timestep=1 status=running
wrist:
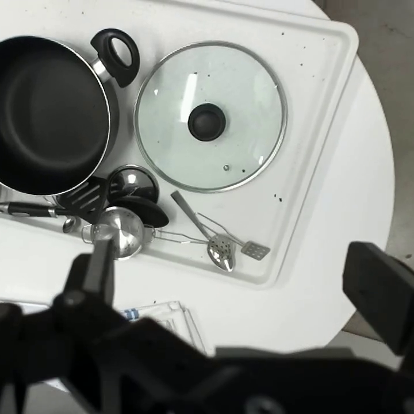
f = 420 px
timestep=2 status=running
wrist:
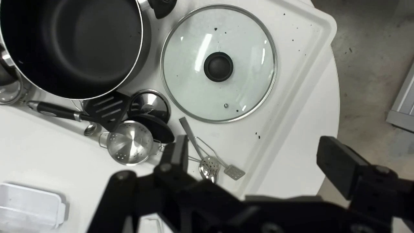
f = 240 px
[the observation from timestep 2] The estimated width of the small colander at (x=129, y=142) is 10.1 cm.
